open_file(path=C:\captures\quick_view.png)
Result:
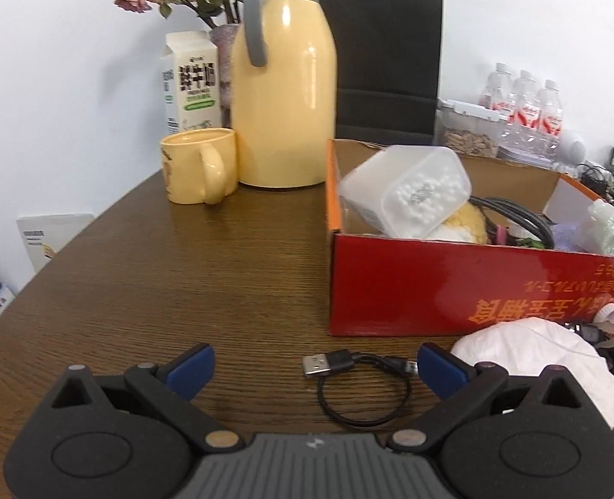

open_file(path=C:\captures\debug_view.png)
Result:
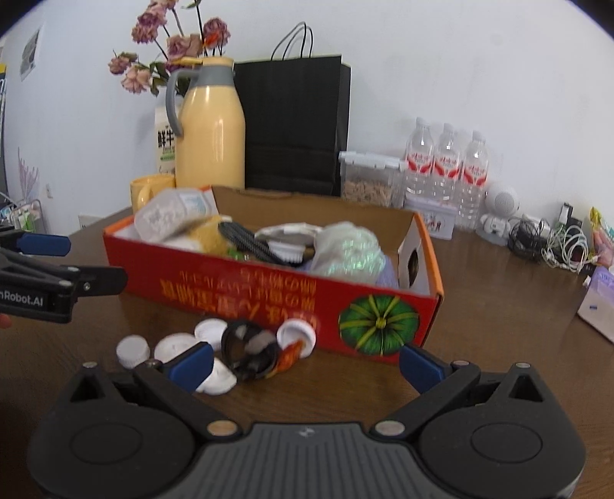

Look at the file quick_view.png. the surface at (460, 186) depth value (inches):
7.2
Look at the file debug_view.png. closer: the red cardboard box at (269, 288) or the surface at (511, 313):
red cardboard box at (269, 288)
